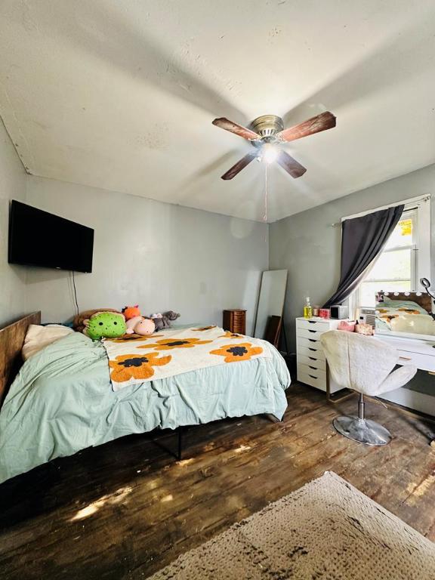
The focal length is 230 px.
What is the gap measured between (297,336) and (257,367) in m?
1.48

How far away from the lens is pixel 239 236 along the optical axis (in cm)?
437

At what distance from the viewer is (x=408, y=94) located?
161 centimetres

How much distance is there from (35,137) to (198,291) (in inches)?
105

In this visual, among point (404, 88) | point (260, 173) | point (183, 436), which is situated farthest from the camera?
point (260, 173)

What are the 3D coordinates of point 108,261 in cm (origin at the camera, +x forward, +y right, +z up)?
(320, -150, 39)

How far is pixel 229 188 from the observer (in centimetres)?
313

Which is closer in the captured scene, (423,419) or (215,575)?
(215,575)

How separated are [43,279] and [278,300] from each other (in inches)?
139

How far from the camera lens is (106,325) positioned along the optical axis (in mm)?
2596

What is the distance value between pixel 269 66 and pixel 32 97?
1649mm

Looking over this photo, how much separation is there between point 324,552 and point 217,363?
3.81 ft

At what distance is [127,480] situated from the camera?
1.56 m

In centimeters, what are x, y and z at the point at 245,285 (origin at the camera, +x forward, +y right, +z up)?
(445, 54, 9)

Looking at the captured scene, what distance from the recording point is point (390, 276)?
9.25 ft

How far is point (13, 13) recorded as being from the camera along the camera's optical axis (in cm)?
115

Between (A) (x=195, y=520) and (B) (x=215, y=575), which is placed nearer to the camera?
(B) (x=215, y=575)

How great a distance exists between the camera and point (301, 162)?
2496 mm

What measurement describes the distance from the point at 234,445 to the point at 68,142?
10.0 feet

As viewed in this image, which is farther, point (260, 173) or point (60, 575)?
point (260, 173)

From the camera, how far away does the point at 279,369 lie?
7.23ft

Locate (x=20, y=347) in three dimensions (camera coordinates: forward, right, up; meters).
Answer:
(1.92, -1.62, -0.47)

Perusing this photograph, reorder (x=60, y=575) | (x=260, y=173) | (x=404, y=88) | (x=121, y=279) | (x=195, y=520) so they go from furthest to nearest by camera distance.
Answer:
(x=121, y=279) → (x=260, y=173) → (x=404, y=88) → (x=195, y=520) → (x=60, y=575)
